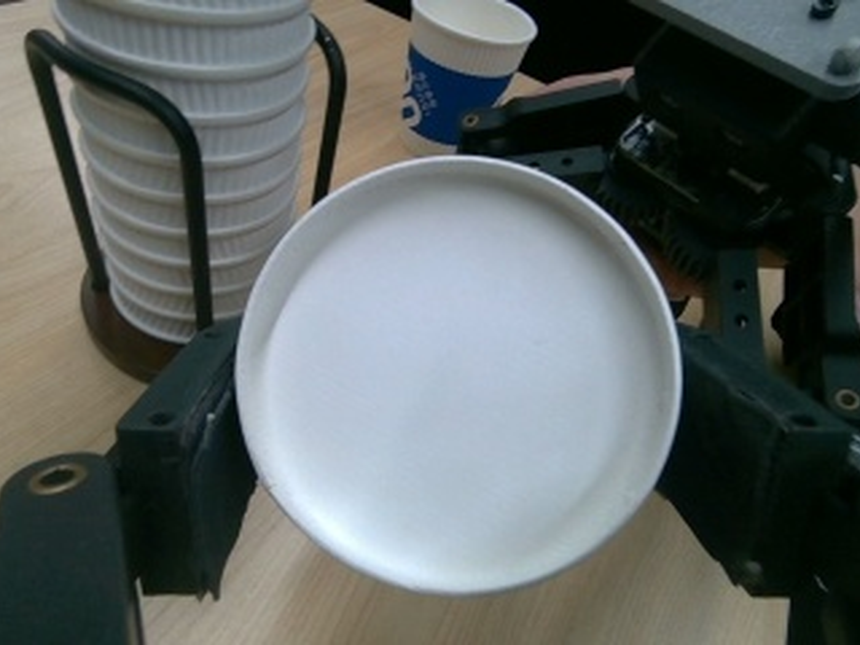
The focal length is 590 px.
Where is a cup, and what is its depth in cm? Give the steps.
Location: (460, 44)
Edge pixels: (407, 72), (509, 83)
Apparent size = √((509 − 407)² + (83 − 72)²) = 103 px
Actual size ≈ 6.5 cm
Depth = focal length × actual size / apparent size = 590 × 6.5 / 103 = 37.2 cm
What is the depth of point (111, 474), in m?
0.066
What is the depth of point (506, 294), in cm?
7.9
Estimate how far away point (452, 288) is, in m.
0.079
